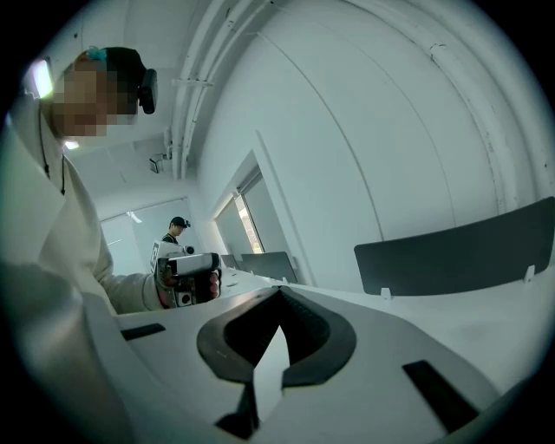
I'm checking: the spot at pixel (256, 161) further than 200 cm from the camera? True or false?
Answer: false
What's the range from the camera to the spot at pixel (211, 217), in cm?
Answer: Looks like 228.7 cm.
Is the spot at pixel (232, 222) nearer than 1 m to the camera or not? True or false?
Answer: false
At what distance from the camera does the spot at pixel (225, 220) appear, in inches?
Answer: About 81.6 in from the camera.
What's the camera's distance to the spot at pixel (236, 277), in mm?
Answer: 1405 mm, roughly.
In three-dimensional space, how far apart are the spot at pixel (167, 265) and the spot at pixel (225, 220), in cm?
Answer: Just about 199.3 cm.
